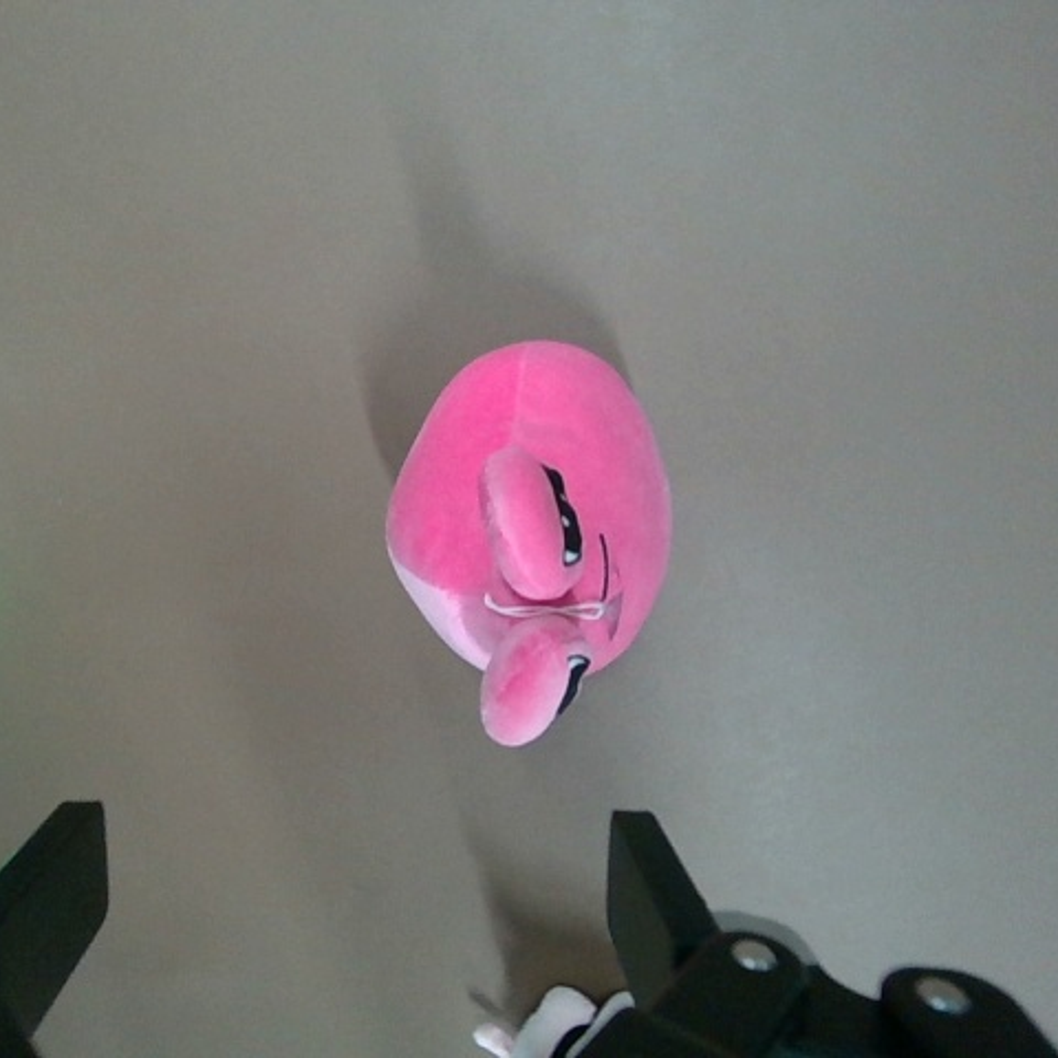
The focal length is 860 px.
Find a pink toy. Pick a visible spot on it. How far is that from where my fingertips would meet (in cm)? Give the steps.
Where the fingertips would meet: at (357, 861), depth ≈ 16.4 cm
Pink toy: at (530, 501), depth ≈ 33.3 cm
Ahead = object depth - fingertip depth = 33.3 - 16.4 = 16.9 cm
Right of the fingertips ≈ 5.6 cm
Down from the fingertips ≈ -7.7 cm
Distance = √(ahead² + right² + down²) = √(16.9² + 5.6² + (-7.7)²) = 19.4 cm
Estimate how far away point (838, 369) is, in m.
0.475
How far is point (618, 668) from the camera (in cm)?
55.6
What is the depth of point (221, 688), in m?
0.615
